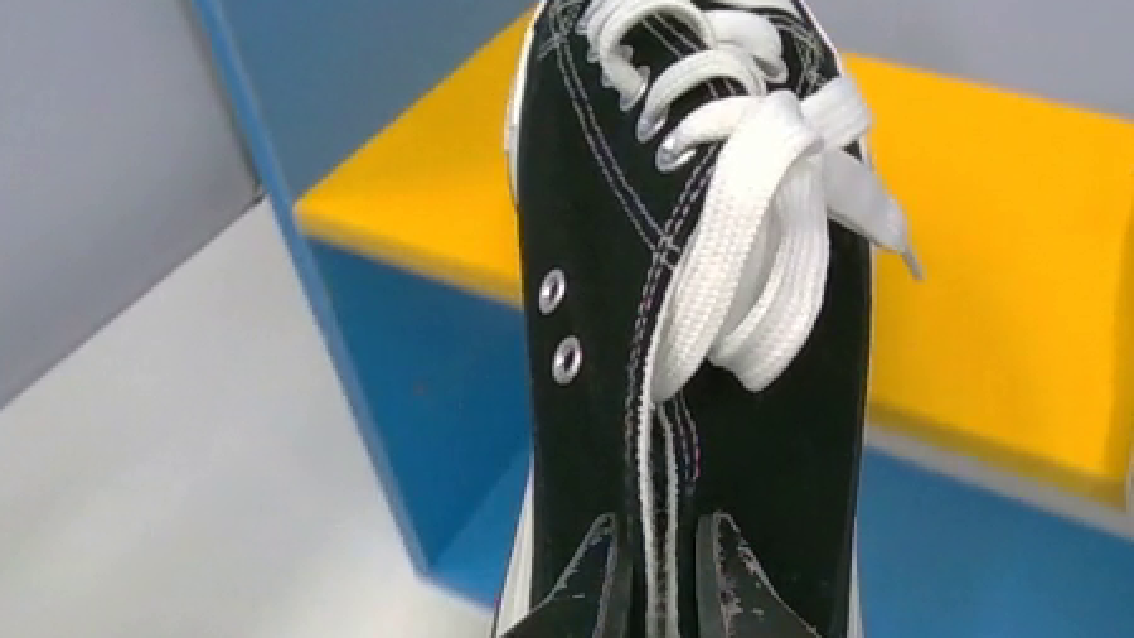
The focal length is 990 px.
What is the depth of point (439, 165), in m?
0.395
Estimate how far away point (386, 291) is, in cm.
44.7
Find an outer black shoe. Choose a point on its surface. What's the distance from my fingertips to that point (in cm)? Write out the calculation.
Where the fingertips would meet: at (670, 538), depth ≈ 14.9 cm
Outer black shoe: at (704, 205), depth ≈ 14.7 cm
Forward = object depth - fingertip depth = 14.7 - 14.9 = -0.2 cm
Right of the fingertips ≈ 0.5 cm
Down from the fingertips ≈ -5.0 cm
Total distance = sqrt(forward^2 + right^2 + down^2) = sqrt((-0.2)^2 + 0.5^2 + (-5.0)^2) = 5.0 cm
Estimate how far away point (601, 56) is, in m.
0.184
